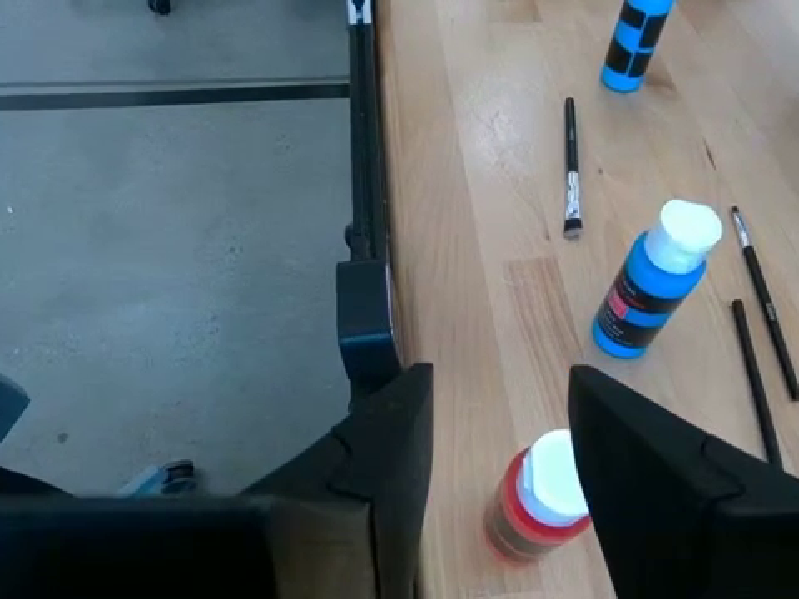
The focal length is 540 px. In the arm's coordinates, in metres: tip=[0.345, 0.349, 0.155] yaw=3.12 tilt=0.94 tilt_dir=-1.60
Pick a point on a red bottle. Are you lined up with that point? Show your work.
Red bottle: pixel (535, 490)
Spot straight below the gripper: (476, 536)
Offset right in the image ≈ 0.014 m
Offset up in the image ≈ -0.004 m
Image right, in the arm's axes = (cos(yaw), sin(yaw)) = (cos(3.12), sin(3.12)) = (-1.000, 0.022)
Image up, in the arm's axes = (-sin(yaw), cos(yaw)) = (-0.022, -1.000)
Move = offset right * image right + offset up * image up = 0.014 * (-1.000, 0.022) + (-0.004) * (-0.022, -1.000) = (-0.014, 0.004) m
Goal = tip + move = (0.345, 0.349) + (-0.014, 0.004) = (0.331, 0.353) m
Distance to move = sqrt((-0.014)^2 + 0.004^2) = 0.015 m
Lined up (within 0.02 m)? 0.015 < 0.02, so yes
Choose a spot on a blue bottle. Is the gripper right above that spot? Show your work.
Blue bottle: pixel (645, 285)
Spot straight below the gripper: (476, 536)
Offset right in the image ≈ 0.077 m
Offset up in the image ≈ 0.097 m
Image right, in the arm's axes = (cos(yaw), sin(yaw)) = (cos(3.12), sin(3.12)) = (-1.000, 0.022)
Image up, in the arm's axes = (-sin(yaw), cos(yaw)) = (-0.022, -1.000)
Move = offset right * image right + offset up * image up = 0.077 * (-1.000, 0.022) + 0.097 * (-0.022, -1.000) = (-0.079, -0.095) m
Goal = tip + move = (0.345, 0.349) + (-0.079, -0.095) = (0.266, 0.254) m
Distance to move = sqrt((-0.079)^2 + (-0.095)^2) = 0.124 m
Lined up (within 0.02 m)? 0.124 >= 0.02, so no
